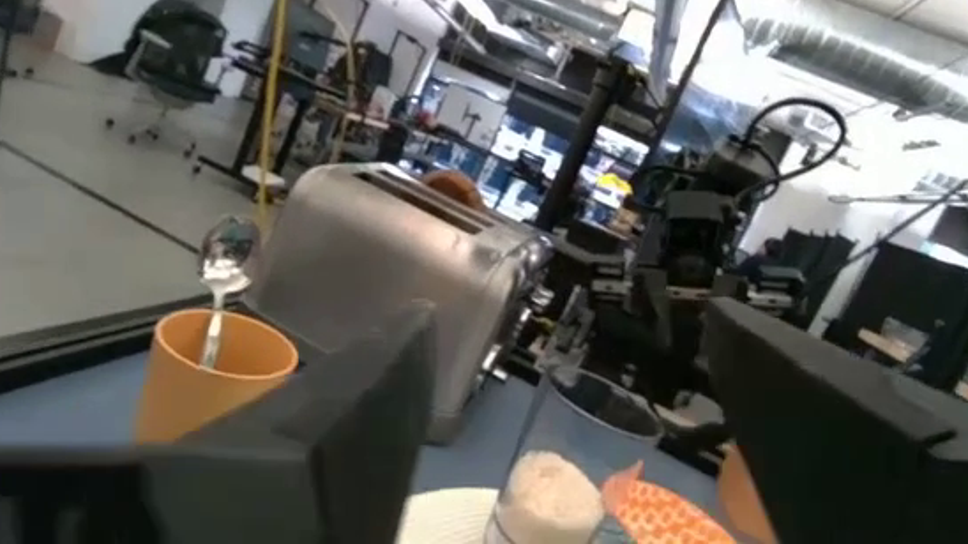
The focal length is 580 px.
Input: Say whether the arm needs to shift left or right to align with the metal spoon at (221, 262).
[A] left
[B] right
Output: A
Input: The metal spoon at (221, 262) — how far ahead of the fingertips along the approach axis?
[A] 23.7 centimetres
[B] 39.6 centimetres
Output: A
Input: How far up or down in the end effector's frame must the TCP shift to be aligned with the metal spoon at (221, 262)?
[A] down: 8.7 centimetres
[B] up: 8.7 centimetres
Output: A
